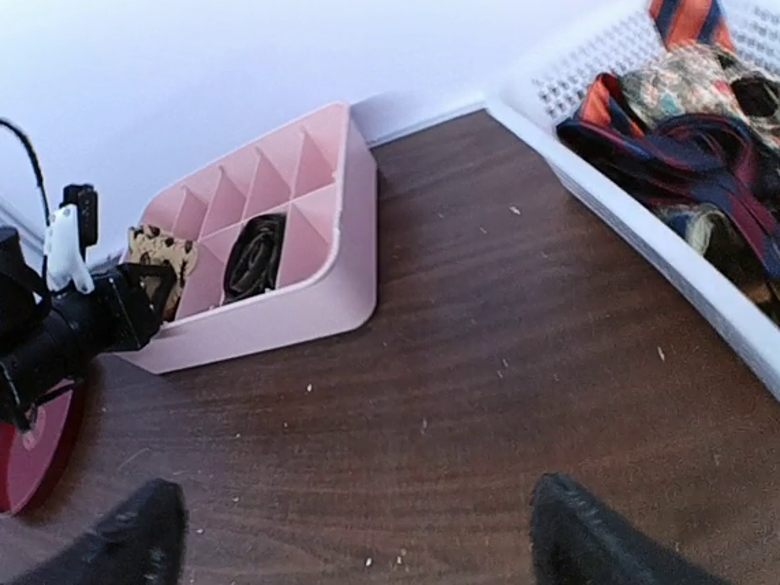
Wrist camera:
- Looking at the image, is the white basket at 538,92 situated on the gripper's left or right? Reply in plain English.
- The answer is right.
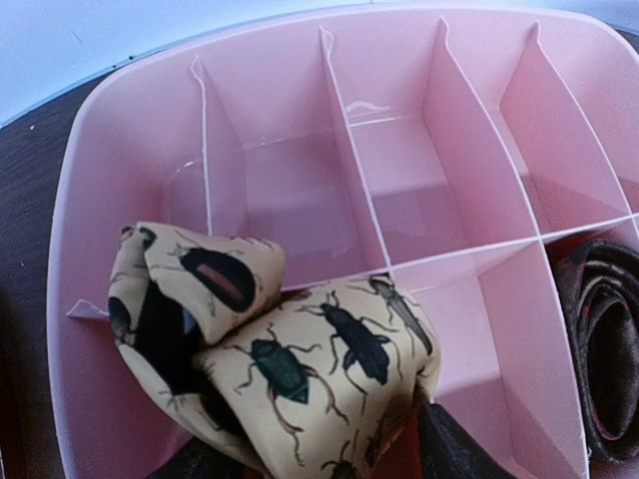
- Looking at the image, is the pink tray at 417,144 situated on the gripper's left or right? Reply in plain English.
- The answer is right.
